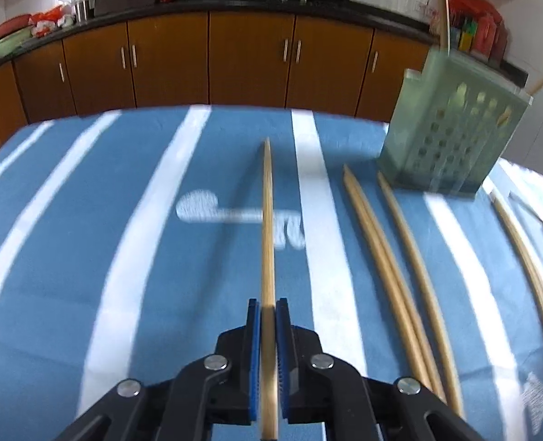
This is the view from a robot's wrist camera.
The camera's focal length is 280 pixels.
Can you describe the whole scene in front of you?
I'm looking across a surface covered in a blue and white striped cloth, with a thin wooden stick upright at my gripper and more sticks lying to the right. A pale green holder with small holes stands towards the back right. Behind it all are brown cabinets under a dark countertop.
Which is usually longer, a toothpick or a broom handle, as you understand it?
A broom handle
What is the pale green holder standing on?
The striped cloth
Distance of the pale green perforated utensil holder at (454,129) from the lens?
roughly 8.0 inches
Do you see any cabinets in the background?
Yes, there are brown cabinets at the back.
